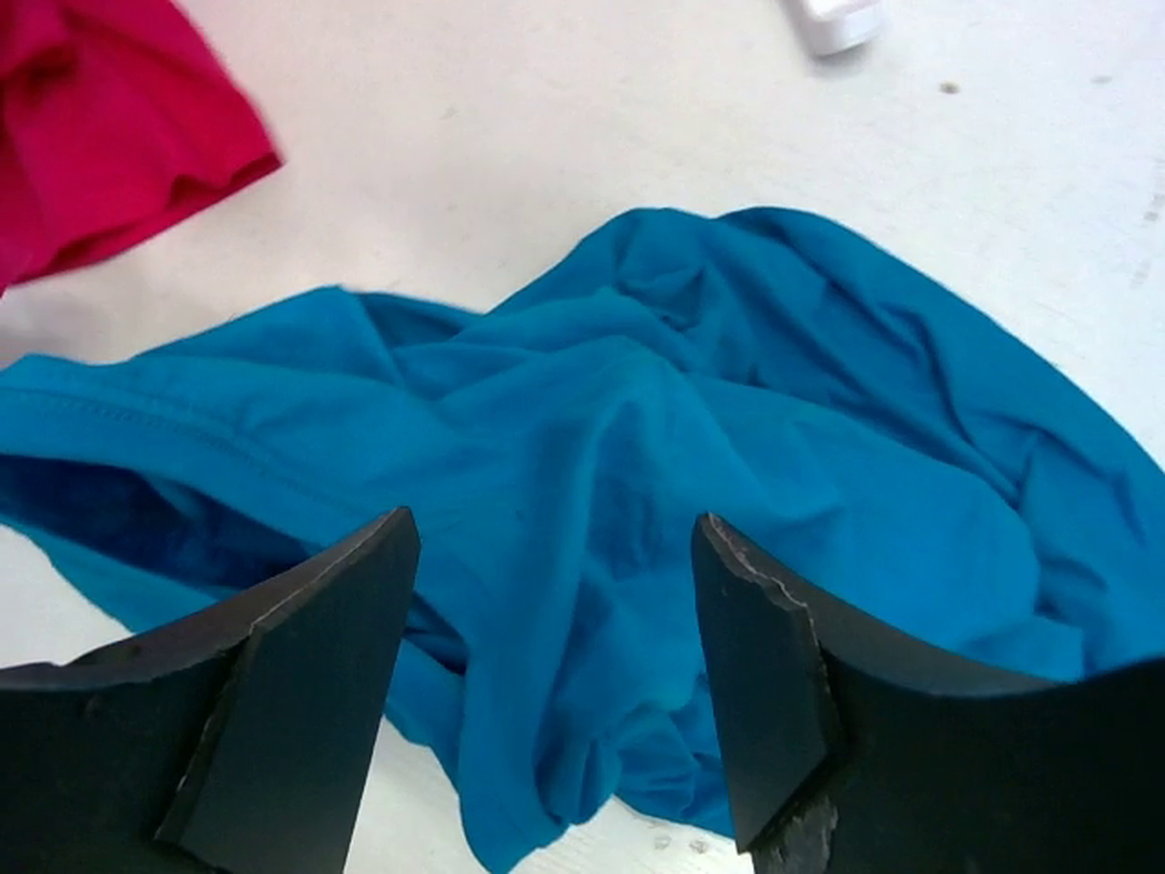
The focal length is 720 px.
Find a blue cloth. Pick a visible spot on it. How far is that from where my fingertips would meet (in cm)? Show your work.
Where the fingertips would meet: at (552, 527), depth: about 14.9 cm
Blue cloth: at (750, 368), depth: about 31.6 cm
Ahead = object depth - fingertip depth = 31.6 - 14.9 = 16.7 cm
Right of the fingertips: about 8.1 cm
Down from the fingertips: about -5.2 cm
Total distance = sqrt(ahead^2 + right^2 + down^2) = sqrt(16.7^2 + 8.1^2 + (-5.2)^2) = 19.3 cm
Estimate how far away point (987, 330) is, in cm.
32.2
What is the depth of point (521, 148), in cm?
36.2
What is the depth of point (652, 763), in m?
0.28
